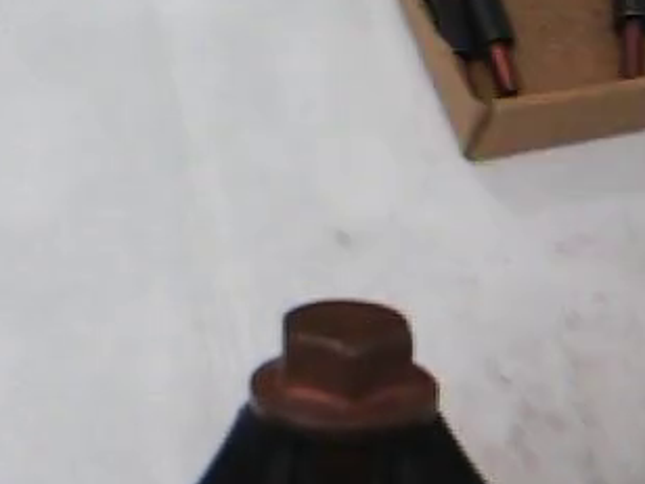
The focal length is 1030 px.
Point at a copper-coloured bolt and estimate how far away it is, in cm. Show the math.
Position in the image: (346, 374)
Edge pixels: (262, 366), (415, 366)
Span in pixels = 415 - 262 = 153 px
Real span ≈ 1.7 cm
Distance from the camera = focal length · real span / span in pixels = 1030 · 1.7 / 153 = 11.4 cm
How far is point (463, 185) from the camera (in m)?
0.428
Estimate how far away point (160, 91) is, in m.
0.439
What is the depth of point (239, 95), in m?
0.442
